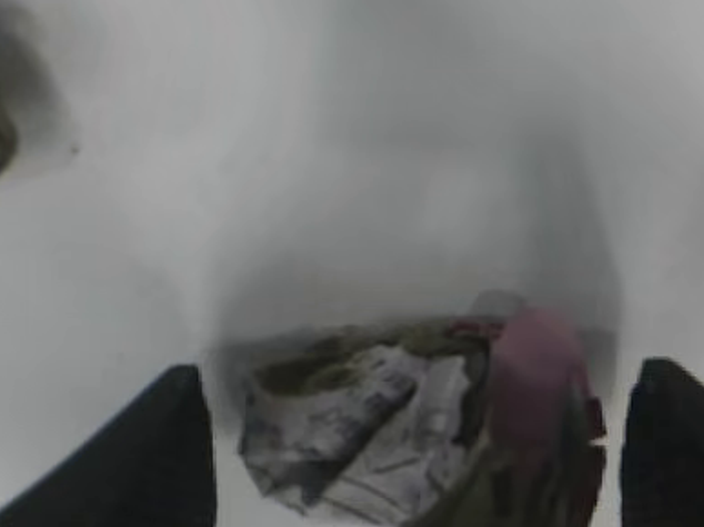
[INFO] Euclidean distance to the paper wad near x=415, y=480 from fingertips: 0.5 inches
